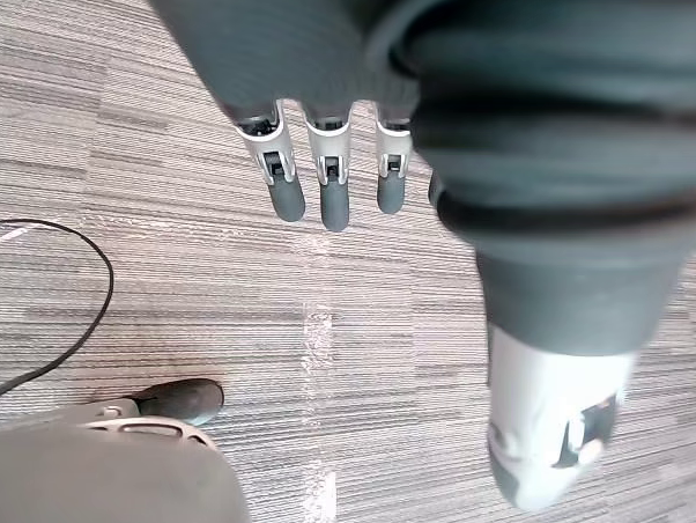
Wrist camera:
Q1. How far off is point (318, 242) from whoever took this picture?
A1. 63.0 cm.

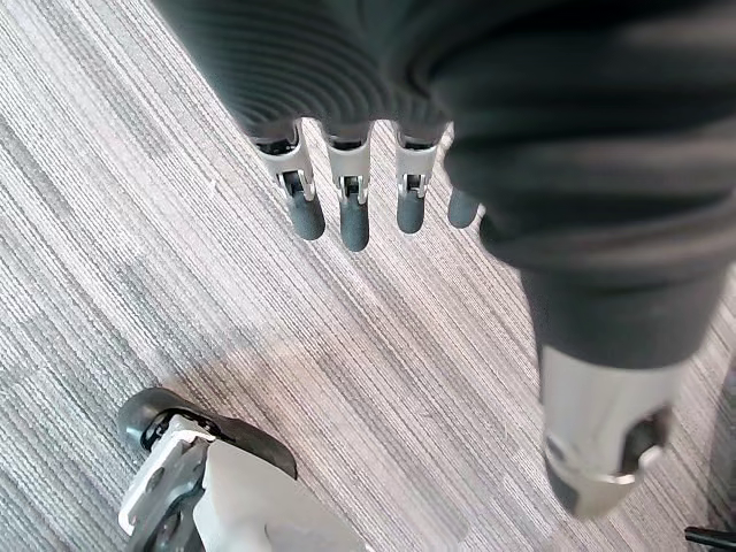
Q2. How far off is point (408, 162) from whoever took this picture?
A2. 13.7 cm.

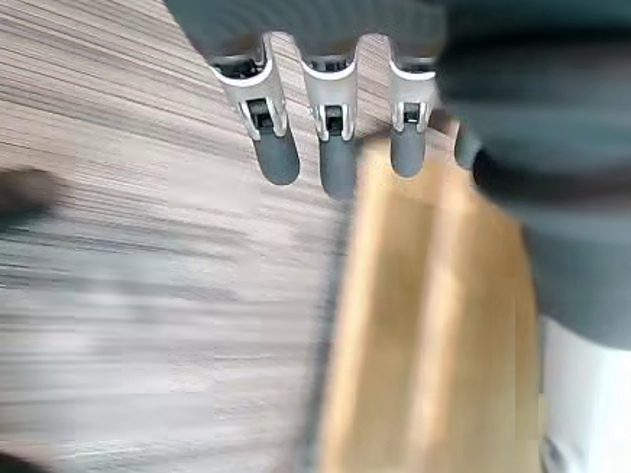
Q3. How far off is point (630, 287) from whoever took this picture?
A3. 6.4 cm.

